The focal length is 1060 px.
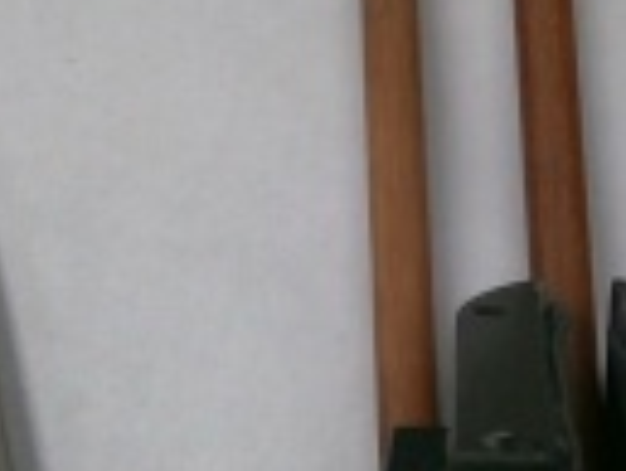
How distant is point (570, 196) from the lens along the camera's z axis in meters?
0.111

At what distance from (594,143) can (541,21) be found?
15 mm

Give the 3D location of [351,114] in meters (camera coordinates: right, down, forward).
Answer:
(0.005, -0.014, 0.125)

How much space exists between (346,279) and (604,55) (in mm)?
41

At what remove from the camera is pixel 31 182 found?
0.423ft

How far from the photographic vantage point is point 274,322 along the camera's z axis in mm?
116

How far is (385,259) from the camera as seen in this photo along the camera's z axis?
0.371 feet

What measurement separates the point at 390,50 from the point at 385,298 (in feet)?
0.101

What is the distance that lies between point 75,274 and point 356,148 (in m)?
0.035

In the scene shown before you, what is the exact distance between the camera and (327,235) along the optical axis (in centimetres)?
11.9

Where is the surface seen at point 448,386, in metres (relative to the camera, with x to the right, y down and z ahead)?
(0.012, 0.013, 0.094)

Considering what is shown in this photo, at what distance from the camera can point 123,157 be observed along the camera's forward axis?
128 millimetres

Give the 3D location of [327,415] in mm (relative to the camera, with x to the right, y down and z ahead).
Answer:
(2, 19, 111)

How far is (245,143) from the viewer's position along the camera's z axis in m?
0.126

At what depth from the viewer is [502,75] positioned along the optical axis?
11.6cm

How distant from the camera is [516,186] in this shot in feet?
0.353

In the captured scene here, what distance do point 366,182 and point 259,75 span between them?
2.0 cm
